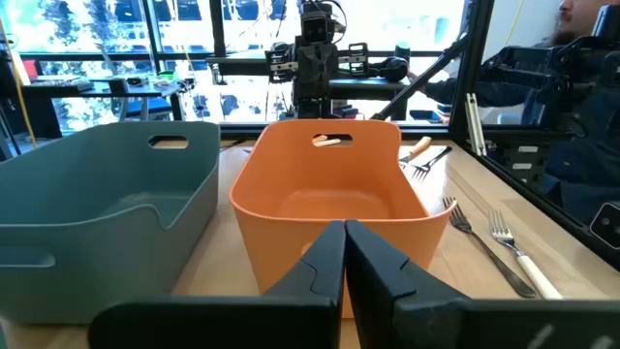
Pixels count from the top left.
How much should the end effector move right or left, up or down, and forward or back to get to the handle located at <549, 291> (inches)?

right: 9, then down: 6, then forward: 6

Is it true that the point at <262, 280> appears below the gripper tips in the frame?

yes

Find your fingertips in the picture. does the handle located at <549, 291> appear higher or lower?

lower

